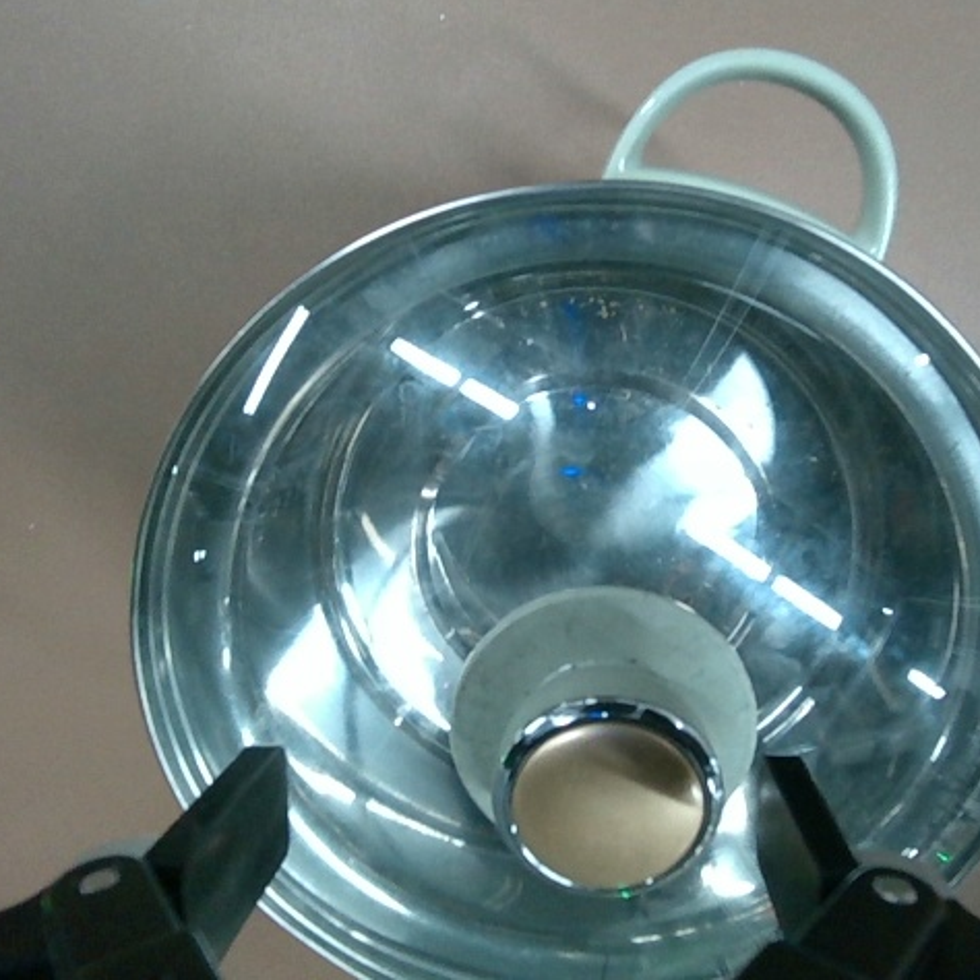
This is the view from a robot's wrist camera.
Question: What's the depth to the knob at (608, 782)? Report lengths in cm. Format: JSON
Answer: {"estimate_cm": 14.7}

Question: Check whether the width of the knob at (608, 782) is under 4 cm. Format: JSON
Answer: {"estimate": false}

